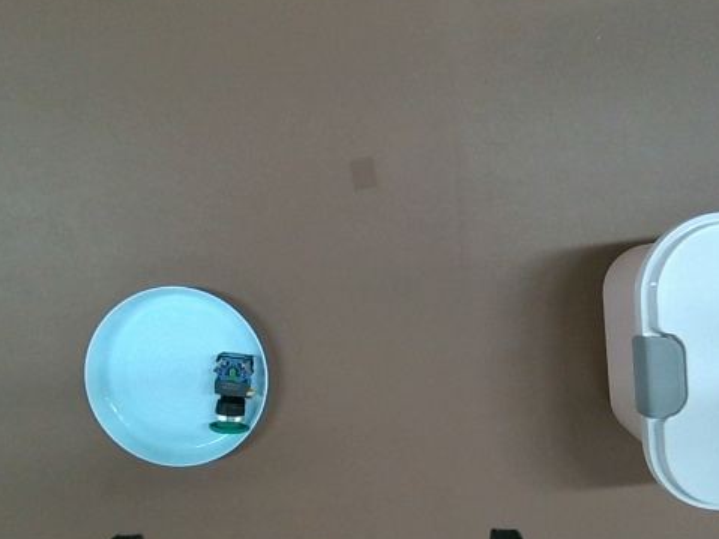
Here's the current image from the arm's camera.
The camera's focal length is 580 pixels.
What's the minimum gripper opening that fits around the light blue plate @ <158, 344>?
184 millimeters.
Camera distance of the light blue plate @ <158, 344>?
597 millimeters.
